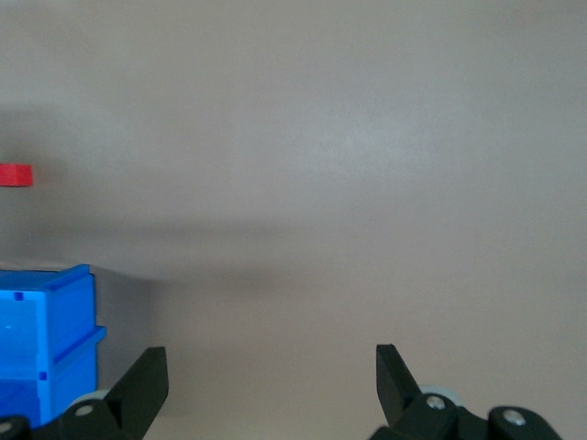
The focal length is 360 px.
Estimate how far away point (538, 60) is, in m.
0.565
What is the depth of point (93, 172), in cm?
61.5
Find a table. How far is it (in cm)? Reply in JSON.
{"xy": [269, 362], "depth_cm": 64.9}
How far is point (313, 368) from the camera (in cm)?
64.7
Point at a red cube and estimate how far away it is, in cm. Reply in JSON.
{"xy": [16, 175], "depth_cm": 59.4}
